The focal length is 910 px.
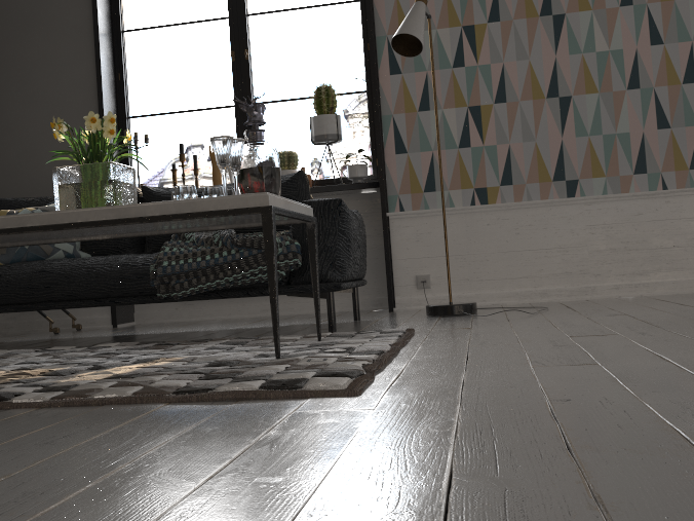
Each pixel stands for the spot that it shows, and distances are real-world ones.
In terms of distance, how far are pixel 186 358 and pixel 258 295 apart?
3.64ft

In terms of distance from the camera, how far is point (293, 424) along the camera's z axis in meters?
1.59

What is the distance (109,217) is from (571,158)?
3.40 meters

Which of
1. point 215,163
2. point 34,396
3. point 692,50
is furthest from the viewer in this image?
point 215,163

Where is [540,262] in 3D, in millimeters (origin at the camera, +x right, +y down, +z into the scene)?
(1131, 11, 5422)

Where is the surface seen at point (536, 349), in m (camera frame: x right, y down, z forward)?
(0.54, 0.25, 2.65)

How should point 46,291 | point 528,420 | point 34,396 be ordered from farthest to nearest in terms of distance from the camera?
point 46,291 → point 34,396 → point 528,420

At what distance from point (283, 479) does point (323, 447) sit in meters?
0.21

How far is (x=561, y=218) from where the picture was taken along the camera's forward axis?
5407 mm

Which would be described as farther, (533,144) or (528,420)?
(533,144)

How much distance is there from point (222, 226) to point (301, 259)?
641 mm

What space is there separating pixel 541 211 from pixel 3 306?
307cm

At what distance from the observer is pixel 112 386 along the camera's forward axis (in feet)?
7.05

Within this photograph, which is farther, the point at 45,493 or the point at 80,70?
the point at 80,70

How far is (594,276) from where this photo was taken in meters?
5.38

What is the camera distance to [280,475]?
1.20 metres

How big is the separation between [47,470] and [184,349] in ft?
6.53

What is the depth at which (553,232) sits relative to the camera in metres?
5.41

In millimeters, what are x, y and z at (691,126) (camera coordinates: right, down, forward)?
(1958, -763, 5306)

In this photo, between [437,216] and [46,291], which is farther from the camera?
[437,216]

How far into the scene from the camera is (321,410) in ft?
5.73

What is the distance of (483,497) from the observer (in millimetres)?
1031

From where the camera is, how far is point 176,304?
238 inches
